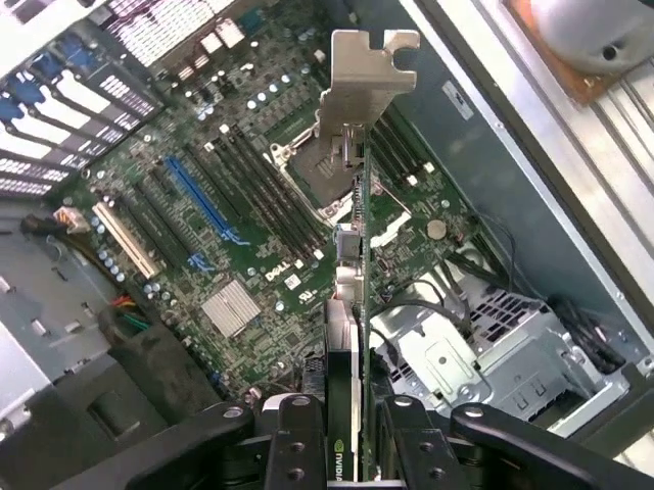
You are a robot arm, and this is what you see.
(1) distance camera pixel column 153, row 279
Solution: 39.6 cm
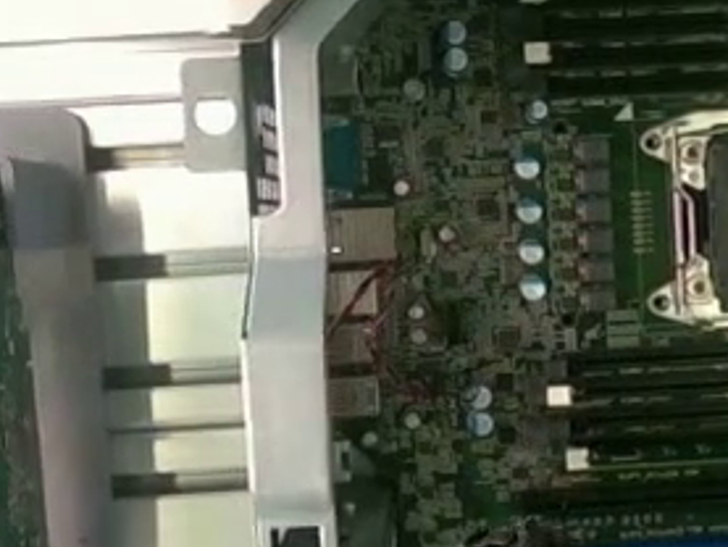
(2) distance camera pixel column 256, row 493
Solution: 21.3 cm
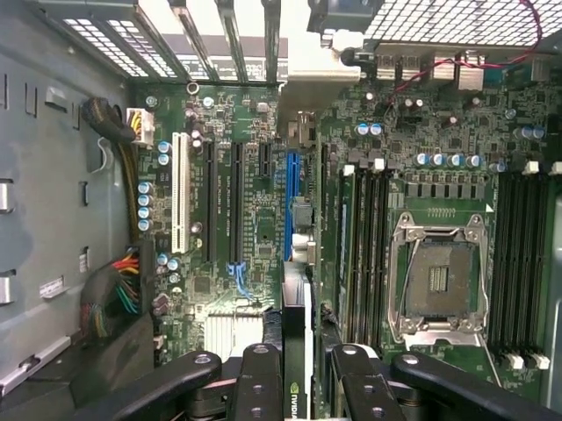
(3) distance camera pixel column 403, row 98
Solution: 25.6 cm
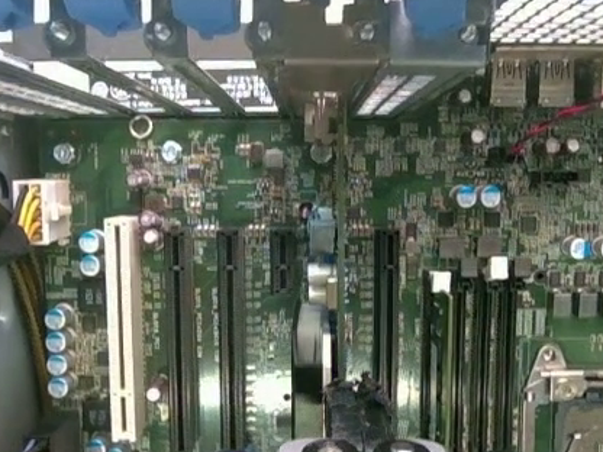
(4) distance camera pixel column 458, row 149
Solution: 22.2 cm
